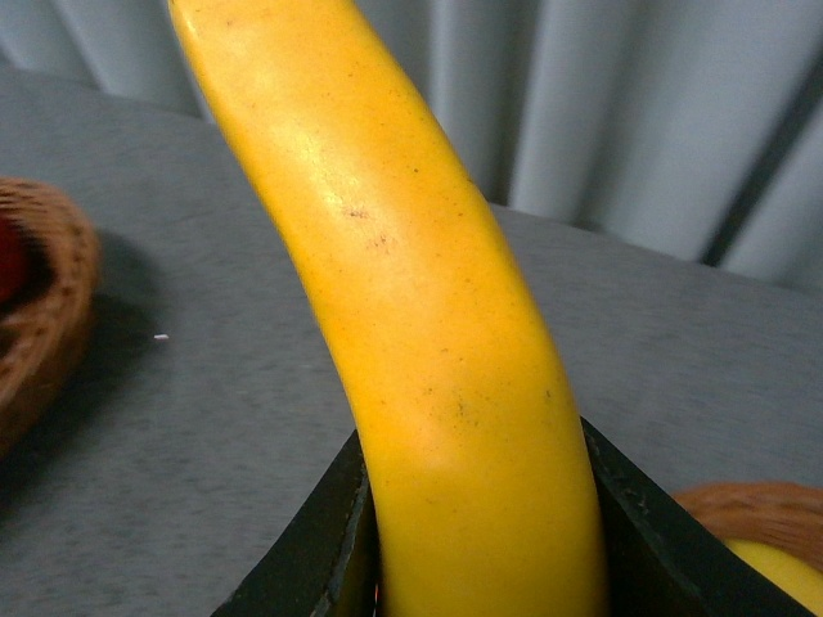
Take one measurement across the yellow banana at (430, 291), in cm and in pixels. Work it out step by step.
Physical span ≈ 3.2 cm
Edge pixels: (322, 331), (514, 262)
Apparent span = √((514 − 322)² + (331 − 262)²) = 204 px
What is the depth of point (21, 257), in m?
0.356
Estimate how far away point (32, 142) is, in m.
0.508
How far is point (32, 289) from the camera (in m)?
0.359
